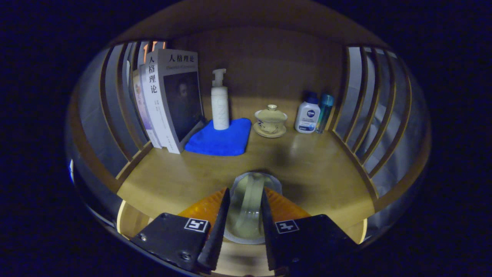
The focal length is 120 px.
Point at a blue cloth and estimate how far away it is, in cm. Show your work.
Pixel: (214, 142)
Edge pixels: (191, 137), (248, 137)
Apparent size = 248 - 191 = 57 px
Physical size: about 13.4 cm
Distance from the camera = focal length * physical size / apparent size = 120 * 13.4 / 57 = 28.2 cm
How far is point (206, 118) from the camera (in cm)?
38.1
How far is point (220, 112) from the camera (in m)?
0.308
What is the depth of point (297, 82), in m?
0.287
